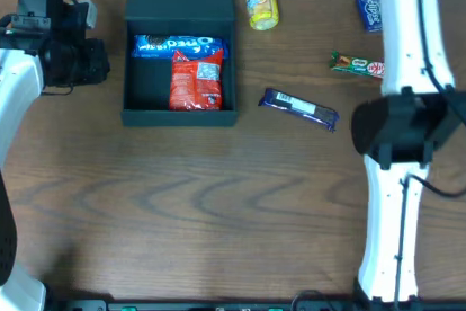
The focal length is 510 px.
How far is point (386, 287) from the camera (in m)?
0.667
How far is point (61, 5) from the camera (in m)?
0.702
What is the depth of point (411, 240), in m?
0.651
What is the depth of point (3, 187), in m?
0.470
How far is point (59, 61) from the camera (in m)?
0.663
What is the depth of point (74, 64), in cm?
74.0
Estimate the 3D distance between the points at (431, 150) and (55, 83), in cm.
53.5
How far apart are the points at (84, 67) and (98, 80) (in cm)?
2.8
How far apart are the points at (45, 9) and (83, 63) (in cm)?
11.7
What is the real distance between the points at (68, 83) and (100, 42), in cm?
8.4
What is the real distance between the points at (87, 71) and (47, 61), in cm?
15.6
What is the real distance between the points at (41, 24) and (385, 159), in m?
0.461
